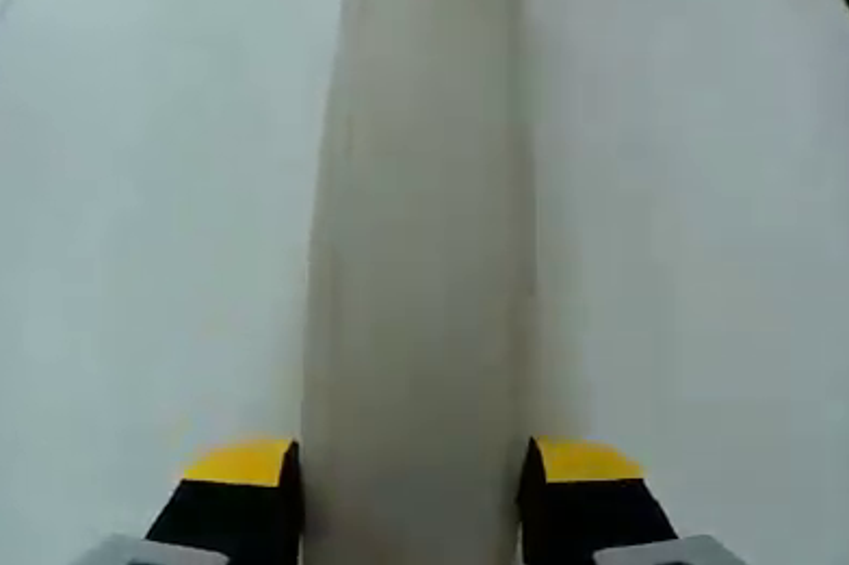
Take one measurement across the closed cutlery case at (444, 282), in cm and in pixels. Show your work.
Actual size ≈ 5.2 cm
Edges: (309, 274), (534, 288)
Size in the image = √((534 − 309)² + (288 − 274)²) = 225 px
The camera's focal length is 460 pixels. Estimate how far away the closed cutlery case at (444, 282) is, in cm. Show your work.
Depth = focal length × actual size ÷ size in the image = 460 × 5.2 ÷ 225 = 10.6 cm
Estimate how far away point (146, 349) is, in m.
0.128
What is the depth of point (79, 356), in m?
0.125
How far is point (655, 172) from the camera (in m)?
0.150
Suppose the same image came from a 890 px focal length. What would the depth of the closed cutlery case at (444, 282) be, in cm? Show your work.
Depth = focal length × actual size ÷ size in the image = 890 × 5.2 ÷ 225 = 20.6 cm
